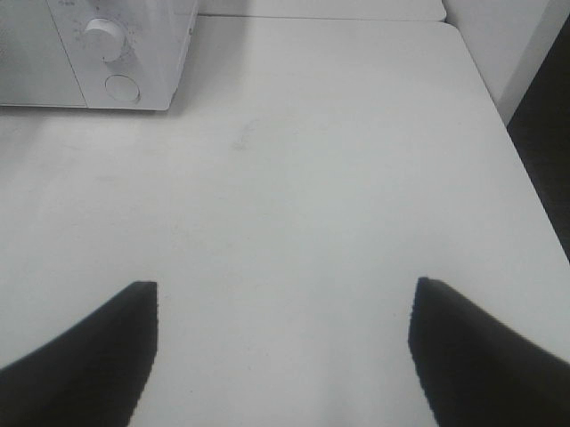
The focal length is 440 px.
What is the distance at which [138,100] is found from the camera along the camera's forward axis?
0.501m

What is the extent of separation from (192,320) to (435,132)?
1.141 ft

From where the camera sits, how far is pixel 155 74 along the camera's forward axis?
18.68 inches

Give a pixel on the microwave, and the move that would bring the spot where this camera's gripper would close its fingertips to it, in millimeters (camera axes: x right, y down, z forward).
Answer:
[134,53], offset (-154, -176, 335)

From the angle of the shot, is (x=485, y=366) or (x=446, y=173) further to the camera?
(x=446, y=173)

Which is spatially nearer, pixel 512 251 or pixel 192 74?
pixel 512 251

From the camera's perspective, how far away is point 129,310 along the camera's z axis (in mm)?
98

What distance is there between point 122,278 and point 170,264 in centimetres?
4.2

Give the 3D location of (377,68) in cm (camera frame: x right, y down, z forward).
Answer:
(12.6, -17.4, 60.8)

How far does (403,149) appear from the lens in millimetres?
509

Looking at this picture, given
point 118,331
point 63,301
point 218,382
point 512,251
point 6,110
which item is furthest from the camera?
point 6,110

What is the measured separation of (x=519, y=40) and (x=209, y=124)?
0.378 metres

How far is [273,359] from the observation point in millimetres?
350

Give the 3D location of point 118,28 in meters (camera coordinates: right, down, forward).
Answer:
(-0.161, -0.162, 0.432)

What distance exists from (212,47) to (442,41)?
33.5 centimetres

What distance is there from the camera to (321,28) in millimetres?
668

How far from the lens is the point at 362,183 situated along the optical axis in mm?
472

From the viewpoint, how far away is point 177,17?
531 millimetres
